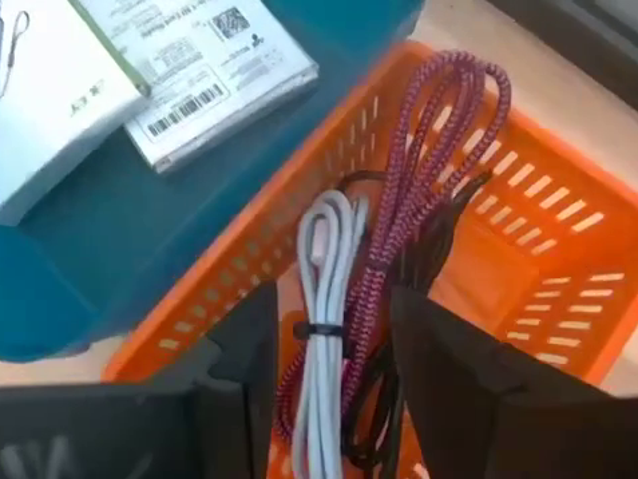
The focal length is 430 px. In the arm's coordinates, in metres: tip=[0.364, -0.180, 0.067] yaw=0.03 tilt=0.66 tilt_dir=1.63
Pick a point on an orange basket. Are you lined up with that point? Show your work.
Orange basket: at (571, 228)
Spot straight below the gripper: (337, 328)
Gap right in the picture ~ 0.088 m
Gap up in the picture ~ 0.036 m
Picture right, in the arm's axes = (cos(yaw), sin(yaw)) = (cos(0.03), sin(0.03)) = (1.000, 0.030)
Picture up, in the arm's axes = (-sin(yaw), cos(yaw)) = (-0.030, 1.000)
Move = gap right * picture right + gap up * picture up = 0.088 * (1.000, 0.030) + 0.036 * (-0.030, 1.000) = (0.087, 0.039) m
Goal = tip + move = (0.364, -0.180) + (0.087, 0.039) = (0.451, -0.141) m
Length of the move = sqrt(0.087**2 + 0.039**2) = 0.095 m
Lined up (within 0.02 m)? 0.095 >= 0.02, so no
